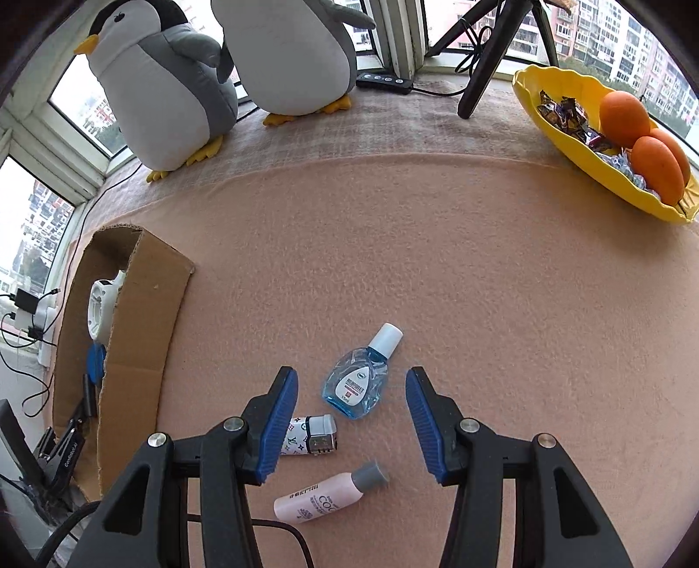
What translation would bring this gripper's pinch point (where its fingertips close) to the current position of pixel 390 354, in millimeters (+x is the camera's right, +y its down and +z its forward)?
(21, -8, 20)

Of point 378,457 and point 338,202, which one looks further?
point 338,202

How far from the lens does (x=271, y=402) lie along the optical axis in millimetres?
88

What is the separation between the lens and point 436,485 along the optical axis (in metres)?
0.126

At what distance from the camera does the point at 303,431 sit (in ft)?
0.468

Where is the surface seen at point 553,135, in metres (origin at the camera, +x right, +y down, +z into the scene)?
(0.158, -0.132, 0.134)

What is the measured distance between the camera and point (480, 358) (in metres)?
0.143

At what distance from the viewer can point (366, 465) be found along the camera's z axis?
13.2 cm

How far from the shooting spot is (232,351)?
0.587 feet

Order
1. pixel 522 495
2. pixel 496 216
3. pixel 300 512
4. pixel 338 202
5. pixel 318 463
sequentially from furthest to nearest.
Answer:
pixel 338 202, pixel 496 216, pixel 318 463, pixel 300 512, pixel 522 495

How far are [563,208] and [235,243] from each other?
27.3cm

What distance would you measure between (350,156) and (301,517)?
0.888 ft

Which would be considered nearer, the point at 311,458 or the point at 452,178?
the point at 311,458

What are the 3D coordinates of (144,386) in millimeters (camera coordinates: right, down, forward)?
(-165, 66, 162)

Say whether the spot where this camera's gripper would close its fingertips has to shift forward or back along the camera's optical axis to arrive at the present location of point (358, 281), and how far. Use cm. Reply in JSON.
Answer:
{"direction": "forward", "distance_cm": 4.5}

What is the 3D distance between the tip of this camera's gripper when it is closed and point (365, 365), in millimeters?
15

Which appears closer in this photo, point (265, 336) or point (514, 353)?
point (514, 353)

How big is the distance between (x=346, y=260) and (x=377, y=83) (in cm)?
23.6

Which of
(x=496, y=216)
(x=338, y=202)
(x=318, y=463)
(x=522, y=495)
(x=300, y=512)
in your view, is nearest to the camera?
(x=522, y=495)

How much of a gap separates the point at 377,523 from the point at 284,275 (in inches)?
7.02

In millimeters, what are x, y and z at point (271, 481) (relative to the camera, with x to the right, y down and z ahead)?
(-53, 118, 145)

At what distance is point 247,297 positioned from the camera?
18.9cm

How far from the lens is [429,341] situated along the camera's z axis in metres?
0.153

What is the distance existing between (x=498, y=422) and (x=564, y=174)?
0.213m

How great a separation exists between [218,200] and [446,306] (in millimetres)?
231

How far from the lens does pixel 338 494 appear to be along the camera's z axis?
0.120m

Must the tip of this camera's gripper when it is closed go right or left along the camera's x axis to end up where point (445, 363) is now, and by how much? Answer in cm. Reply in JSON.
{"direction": "right", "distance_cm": 5.4}
